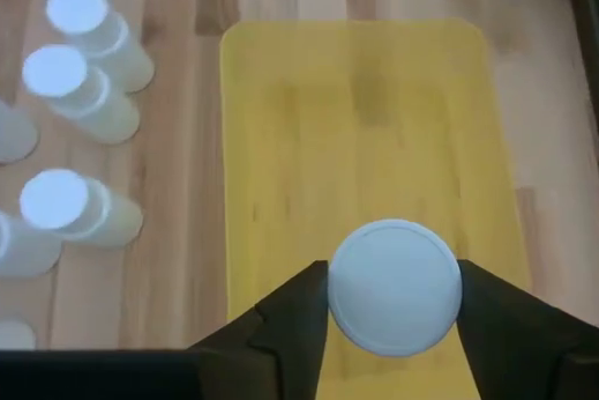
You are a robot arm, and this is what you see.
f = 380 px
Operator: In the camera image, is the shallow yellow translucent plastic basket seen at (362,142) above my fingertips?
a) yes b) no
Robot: a
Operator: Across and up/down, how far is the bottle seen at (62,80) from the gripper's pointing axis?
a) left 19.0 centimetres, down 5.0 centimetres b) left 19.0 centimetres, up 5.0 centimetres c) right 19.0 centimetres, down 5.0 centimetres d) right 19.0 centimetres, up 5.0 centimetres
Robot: b
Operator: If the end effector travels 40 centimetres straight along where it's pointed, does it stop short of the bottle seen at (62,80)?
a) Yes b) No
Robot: b
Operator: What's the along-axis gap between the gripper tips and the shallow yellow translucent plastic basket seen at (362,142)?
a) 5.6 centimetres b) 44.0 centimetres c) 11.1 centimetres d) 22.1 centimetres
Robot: d
